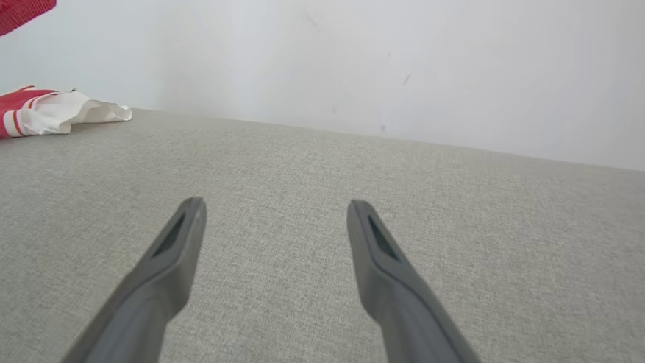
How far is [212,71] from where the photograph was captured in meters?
0.670

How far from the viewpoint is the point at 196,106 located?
0.722 metres

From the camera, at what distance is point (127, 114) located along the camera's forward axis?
404 millimetres

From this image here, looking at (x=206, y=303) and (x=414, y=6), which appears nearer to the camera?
(x=206, y=303)

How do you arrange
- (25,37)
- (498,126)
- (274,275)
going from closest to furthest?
(274,275), (498,126), (25,37)

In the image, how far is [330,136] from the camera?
378 mm

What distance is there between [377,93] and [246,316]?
497 millimetres

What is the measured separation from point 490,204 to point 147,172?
26.8 cm

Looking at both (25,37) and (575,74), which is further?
(25,37)

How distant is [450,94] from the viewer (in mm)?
580

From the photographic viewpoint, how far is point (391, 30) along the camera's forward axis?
55.1 cm

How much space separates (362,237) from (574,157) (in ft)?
2.011

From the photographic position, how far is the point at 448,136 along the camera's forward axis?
61.7 centimetres

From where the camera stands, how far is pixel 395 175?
0.307 meters

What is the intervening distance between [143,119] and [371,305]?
405 millimetres

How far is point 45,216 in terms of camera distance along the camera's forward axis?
23.7 centimetres

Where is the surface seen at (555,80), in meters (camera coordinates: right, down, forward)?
(0.327, -0.142, 0.533)

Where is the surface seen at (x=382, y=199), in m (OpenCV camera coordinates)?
(0.043, 0.013, 0.273)

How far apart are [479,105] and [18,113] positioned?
61.1cm

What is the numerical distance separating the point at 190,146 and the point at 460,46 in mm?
419

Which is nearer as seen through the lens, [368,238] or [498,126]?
[368,238]

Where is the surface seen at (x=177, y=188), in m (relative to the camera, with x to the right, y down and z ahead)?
(-0.111, 0.006, 0.269)

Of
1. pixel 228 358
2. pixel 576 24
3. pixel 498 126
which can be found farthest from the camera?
pixel 498 126
